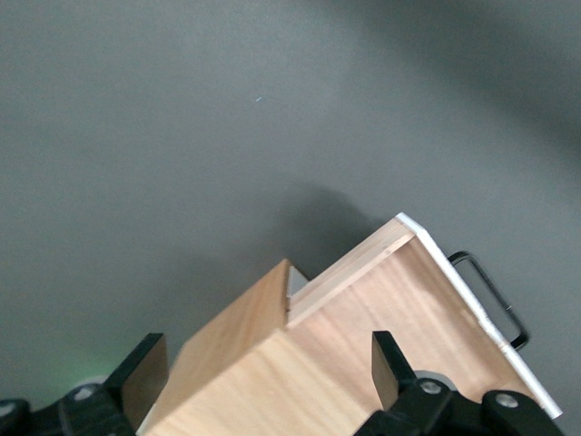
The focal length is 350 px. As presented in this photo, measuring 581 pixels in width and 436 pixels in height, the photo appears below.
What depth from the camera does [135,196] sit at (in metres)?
0.57

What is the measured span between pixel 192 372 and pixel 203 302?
0.15 metres

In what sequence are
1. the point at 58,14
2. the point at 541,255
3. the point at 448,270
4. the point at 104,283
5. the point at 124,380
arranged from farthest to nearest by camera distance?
the point at 104,283 > the point at 541,255 > the point at 58,14 > the point at 448,270 > the point at 124,380

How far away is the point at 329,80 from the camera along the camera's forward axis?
19.87 inches

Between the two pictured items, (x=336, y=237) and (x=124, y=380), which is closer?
(x=124, y=380)

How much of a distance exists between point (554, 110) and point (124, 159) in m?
0.65

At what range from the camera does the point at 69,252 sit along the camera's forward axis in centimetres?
60.7

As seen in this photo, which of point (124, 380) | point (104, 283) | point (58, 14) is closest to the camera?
point (124, 380)

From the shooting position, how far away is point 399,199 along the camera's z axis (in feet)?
1.81

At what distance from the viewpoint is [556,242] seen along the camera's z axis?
0.56 metres

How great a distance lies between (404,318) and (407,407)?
424 mm

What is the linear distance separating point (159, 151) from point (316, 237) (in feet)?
0.93

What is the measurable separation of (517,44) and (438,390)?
54.6cm

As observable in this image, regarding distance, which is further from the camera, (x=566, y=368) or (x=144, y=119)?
(x=566, y=368)

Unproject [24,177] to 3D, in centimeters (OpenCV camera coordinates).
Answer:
(-43.8, -7.2, 56.9)

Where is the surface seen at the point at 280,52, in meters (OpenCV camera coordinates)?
(-0.018, -0.240, 0.496)

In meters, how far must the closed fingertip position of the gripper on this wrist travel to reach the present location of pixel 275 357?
0.25

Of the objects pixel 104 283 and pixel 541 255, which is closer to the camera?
pixel 541 255

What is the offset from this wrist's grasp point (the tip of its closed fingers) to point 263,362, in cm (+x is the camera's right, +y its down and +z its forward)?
(-2.4, 9.9, 23.8)

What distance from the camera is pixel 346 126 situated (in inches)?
20.59

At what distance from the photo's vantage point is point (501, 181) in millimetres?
537

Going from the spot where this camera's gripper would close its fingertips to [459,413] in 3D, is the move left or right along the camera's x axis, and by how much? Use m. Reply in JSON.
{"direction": "right", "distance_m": 0.058}

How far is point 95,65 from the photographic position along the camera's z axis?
51.2 cm

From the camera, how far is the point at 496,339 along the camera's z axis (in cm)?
42.2

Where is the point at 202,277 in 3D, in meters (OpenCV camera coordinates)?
(-0.157, 0.096, 0.610)

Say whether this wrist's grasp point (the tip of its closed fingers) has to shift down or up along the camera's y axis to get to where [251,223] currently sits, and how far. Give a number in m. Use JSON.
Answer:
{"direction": "up", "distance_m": 0.059}

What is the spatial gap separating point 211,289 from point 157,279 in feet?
0.31
